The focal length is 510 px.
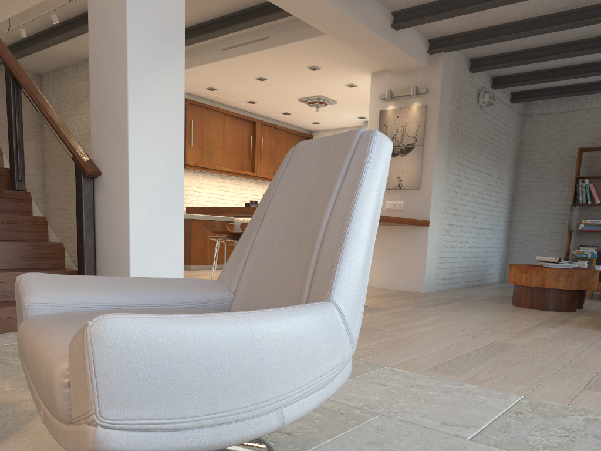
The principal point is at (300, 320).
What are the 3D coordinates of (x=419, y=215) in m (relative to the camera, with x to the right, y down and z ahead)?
(1.52, -1.35, 6.53)

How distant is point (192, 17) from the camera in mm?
5802

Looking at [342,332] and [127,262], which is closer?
[342,332]

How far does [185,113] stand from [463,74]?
13.9ft

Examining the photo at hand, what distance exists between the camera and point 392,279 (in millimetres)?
6855

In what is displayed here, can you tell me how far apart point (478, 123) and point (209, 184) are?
15.3ft

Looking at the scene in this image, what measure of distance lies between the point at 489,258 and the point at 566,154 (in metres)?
2.10

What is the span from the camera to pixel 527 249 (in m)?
8.89

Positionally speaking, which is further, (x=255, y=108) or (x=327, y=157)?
(x=255, y=108)

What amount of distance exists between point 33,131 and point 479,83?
581 cm

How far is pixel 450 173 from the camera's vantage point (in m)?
6.74

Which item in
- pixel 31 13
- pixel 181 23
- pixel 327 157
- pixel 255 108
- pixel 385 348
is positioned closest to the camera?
pixel 327 157

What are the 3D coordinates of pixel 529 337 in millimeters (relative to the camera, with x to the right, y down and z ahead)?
(1705, 122, 3806)

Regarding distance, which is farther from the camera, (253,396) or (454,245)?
(454,245)

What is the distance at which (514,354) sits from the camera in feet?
10.4

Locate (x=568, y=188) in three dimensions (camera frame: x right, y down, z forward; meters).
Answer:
(4.40, -2.17, 8.41)

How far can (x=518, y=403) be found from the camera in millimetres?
2225

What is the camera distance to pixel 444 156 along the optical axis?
653cm

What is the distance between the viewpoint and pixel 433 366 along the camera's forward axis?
9.18ft

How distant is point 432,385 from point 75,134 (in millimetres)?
7422

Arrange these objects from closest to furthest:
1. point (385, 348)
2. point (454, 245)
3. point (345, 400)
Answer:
1. point (345, 400)
2. point (385, 348)
3. point (454, 245)

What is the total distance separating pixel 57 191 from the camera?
148 inches

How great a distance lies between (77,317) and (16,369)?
4.10ft
